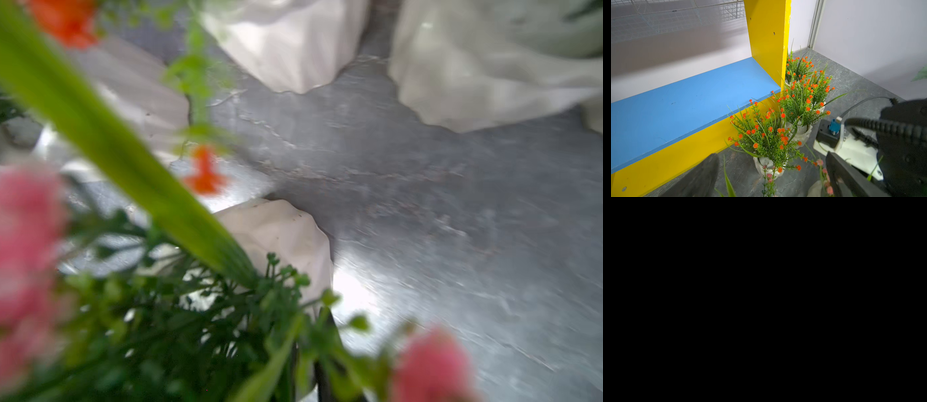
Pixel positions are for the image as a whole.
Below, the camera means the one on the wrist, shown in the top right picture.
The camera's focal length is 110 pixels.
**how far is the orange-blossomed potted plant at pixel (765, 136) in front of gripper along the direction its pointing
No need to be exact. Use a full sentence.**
The orange-blossomed potted plant at pixel (765, 136) lies ahead of the gripper tips, along the gripper axis, by 10 cm.

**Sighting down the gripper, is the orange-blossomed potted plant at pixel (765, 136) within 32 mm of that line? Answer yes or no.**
No

